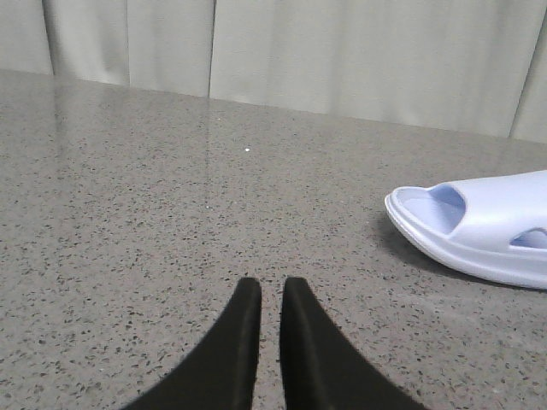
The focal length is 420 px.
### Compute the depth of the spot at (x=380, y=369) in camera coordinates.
20.5 cm

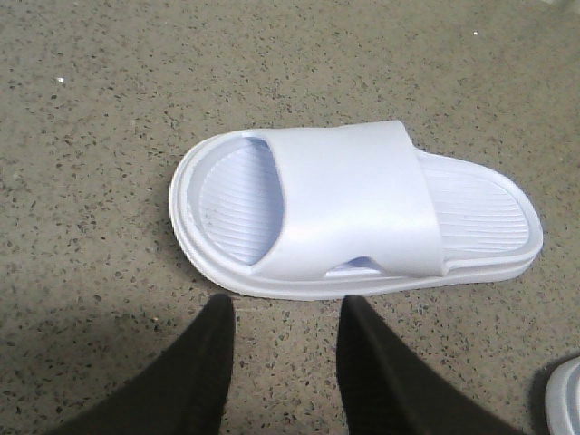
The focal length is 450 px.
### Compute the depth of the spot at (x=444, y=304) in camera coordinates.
27.1 cm

